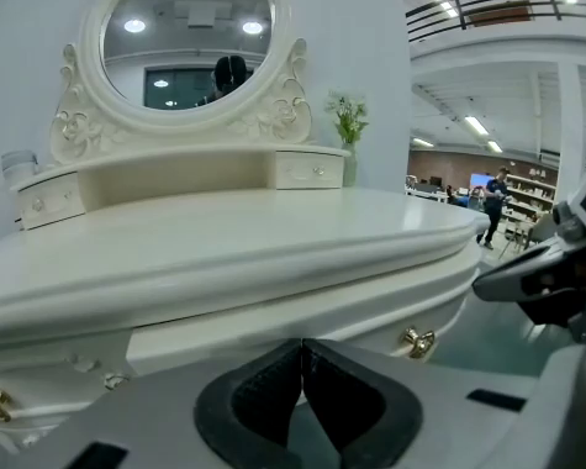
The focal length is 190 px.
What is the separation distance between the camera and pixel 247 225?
0.146 metres

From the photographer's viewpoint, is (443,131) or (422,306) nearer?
(422,306)

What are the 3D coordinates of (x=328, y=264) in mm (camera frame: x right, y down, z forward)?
(20, 17, 101)

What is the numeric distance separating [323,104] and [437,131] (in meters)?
5.369

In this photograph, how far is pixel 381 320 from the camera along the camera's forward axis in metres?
0.116

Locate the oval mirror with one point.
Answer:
(191, 33)

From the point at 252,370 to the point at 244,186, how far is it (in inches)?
16.03

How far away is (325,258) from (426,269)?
0.105 meters

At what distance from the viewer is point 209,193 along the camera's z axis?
0.361 meters

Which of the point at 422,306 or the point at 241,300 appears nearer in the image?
the point at 241,300

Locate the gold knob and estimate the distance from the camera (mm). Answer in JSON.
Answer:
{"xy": [417, 342], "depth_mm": 129}

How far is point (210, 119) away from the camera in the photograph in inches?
14.51

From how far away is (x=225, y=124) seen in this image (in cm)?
38.9

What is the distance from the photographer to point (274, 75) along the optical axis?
38.6cm

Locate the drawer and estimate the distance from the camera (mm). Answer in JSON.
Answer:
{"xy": [222, 333], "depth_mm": 89}

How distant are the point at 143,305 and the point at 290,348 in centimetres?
7.7

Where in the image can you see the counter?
[211, 237]

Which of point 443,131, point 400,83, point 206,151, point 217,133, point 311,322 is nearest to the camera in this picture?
point 311,322

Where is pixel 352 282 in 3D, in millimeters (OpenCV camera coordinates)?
(40, 32, 118)

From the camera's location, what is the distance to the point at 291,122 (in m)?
0.446

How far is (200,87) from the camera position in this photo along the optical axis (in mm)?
359
